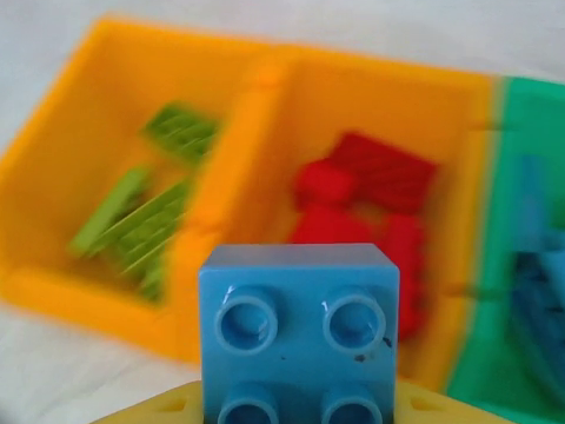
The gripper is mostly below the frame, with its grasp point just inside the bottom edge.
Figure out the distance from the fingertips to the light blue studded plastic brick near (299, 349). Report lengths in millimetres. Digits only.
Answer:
25
